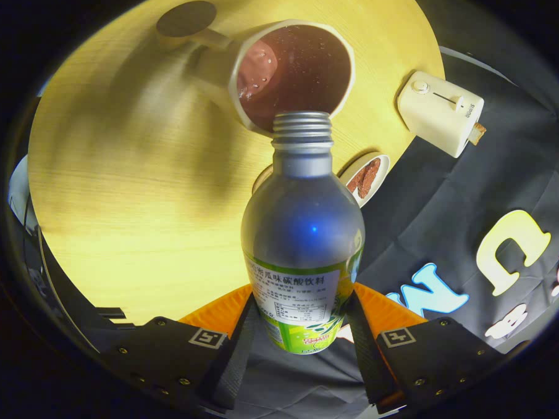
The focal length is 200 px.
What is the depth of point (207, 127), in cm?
18.4
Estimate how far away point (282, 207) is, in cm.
8.2
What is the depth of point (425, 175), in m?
0.605
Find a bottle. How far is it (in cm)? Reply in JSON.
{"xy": [302, 226], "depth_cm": 8.0}
